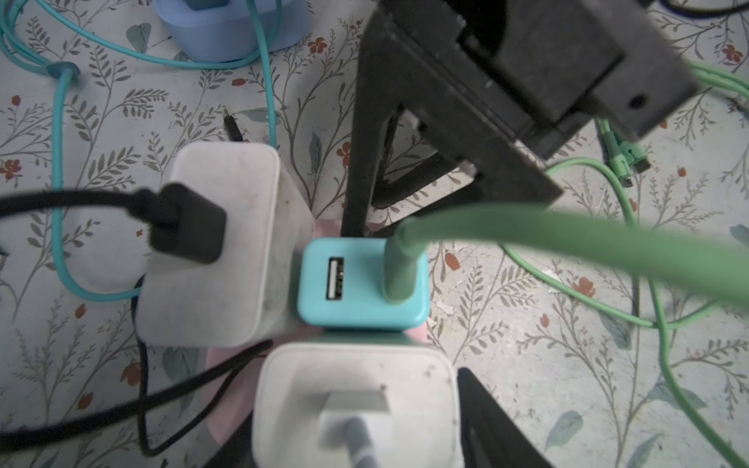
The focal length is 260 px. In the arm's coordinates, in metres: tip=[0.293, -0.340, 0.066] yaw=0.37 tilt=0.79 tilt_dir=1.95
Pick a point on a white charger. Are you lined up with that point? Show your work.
White charger: at (227, 303)
Spot straight below the gripper: (373, 365)
Offset right in the image ≈ -0.038 m
Offset up in the image ≈ 0.024 m
Image right, in the arm's axes = (cos(yaw), sin(yaw)) = (cos(0.37), sin(0.37)) = (0.932, 0.362)
Image up, in the arm's axes = (-sin(yaw), cos(yaw)) = (-0.362, 0.932)
Move = offset right × image right + offset up × image up = -0.038 × (0.932, 0.362) + 0.024 × (-0.362, 0.932) = (-0.044, 0.009) m
Target = tip + move = (0.293, -0.340) + (-0.044, 0.009) = (0.249, -0.331) m
Length of the move = √((-0.044)² + 0.009²) = 0.045 m
Lined up (within 0.02 m)? 0.045 ≥ 0.02, so no
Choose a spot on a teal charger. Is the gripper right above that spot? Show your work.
Teal charger: at (341, 299)
Spot straight below the gripper: (373, 365)
Offset right in the image ≈ -0.009 m
Offset up in the image ≈ 0.026 m
Image right, in the arm's axes = (cos(yaw), sin(yaw)) = (cos(0.37), sin(0.37)) = (0.932, 0.362)
Image up, in the arm's axes = (-sin(yaw), cos(yaw)) = (-0.362, 0.932)
Move = offset right × image right + offset up × image up = -0.009 × (0.932, 0.362) + 0.026 × (-0.362, 0.932) = (-0.018, 0.021) m
Target = tip + move = (0.293, -0.340) + (-0.018, 0.021) = (0.275, -0.319) m
Length of the move = √((-0.018)² + 0.021²) = 0.028 m
Lined up (within 0.02 m)? 0.028 ≥ 0.02, so no
